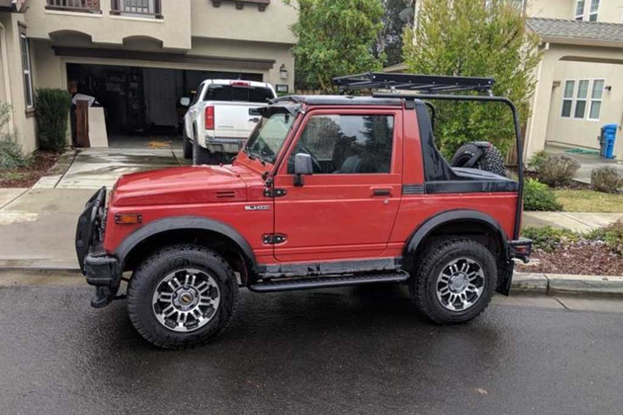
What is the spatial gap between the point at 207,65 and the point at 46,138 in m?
5.40

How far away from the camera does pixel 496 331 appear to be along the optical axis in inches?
184

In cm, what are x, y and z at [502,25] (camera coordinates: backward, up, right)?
(-850, 300, 315)

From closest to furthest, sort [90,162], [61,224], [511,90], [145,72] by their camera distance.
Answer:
[61,224], [511,90], [90,162], [145,72]

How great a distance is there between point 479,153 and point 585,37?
10662mm

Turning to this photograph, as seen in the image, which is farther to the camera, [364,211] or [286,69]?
[286,69]

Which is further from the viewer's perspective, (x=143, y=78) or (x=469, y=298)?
(x=143, y=78)

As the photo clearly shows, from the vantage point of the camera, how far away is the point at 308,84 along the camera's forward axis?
1745cm

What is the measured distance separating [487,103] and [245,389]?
641 centimetres

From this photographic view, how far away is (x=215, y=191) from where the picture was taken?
159 inches

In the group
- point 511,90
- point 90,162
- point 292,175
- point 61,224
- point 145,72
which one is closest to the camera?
point 292,175

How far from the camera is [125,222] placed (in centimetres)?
388

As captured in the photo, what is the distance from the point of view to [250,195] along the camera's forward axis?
409cm

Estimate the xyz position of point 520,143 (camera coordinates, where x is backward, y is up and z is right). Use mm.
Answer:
(-4621, 572, 1870)

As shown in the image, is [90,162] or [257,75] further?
[257,75]

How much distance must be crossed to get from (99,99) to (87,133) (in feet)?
19.3

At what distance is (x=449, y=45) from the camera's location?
851 cm

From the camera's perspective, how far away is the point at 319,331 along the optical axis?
4.55 metres

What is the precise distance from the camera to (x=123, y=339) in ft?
13.8

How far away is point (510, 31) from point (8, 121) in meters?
10.5

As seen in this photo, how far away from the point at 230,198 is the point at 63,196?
583 centimetres

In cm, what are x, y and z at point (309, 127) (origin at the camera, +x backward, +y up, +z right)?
(-425, 66, -2)

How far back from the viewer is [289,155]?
417 centimetres
